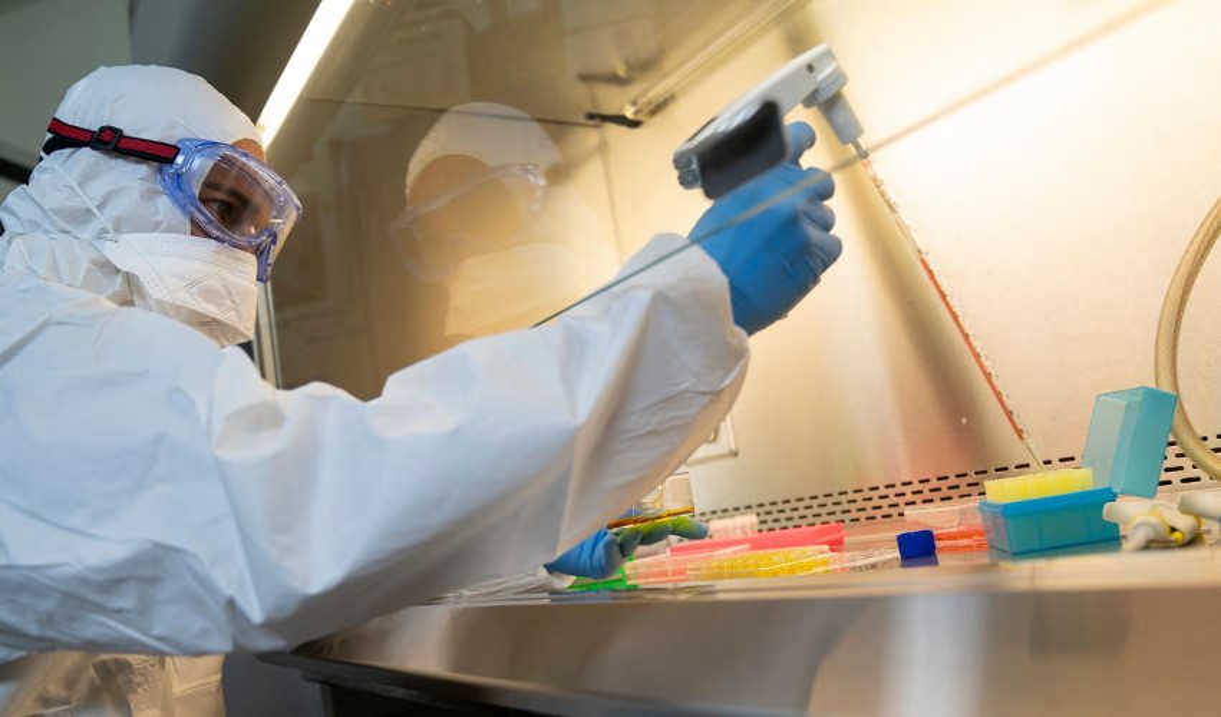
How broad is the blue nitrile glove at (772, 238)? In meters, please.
approx. 0.092 meters
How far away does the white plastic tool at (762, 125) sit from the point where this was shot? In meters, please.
approx. 0.876 meters
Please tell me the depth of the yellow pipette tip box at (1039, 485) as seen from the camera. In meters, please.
approx. 1.137 meters
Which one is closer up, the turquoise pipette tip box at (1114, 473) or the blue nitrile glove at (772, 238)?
the blue nitrile glove
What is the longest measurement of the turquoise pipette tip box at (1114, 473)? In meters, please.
approx. 0.176 meters
